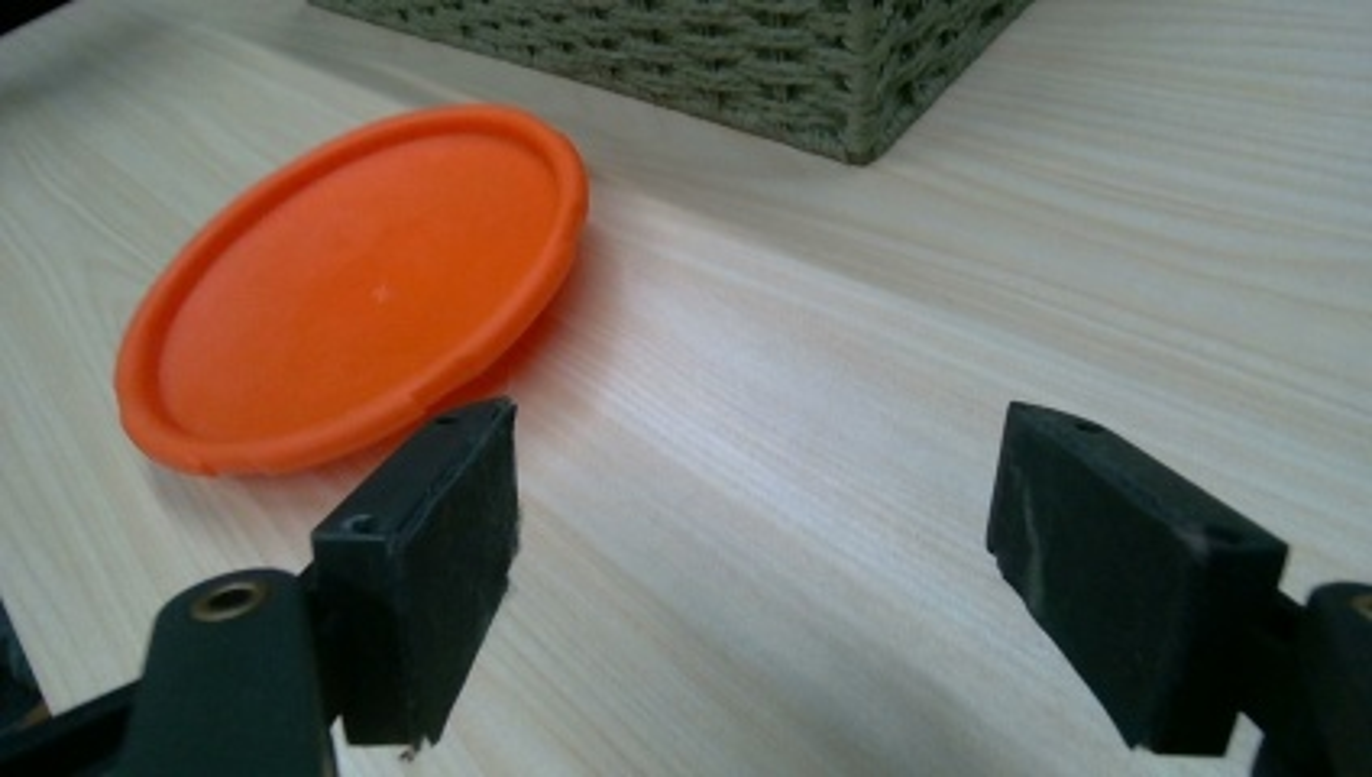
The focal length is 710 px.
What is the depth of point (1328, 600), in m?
0.06
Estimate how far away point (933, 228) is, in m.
0.20
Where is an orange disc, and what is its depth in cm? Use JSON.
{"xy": [354, 283], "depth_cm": 22.8}
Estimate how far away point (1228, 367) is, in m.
0.16
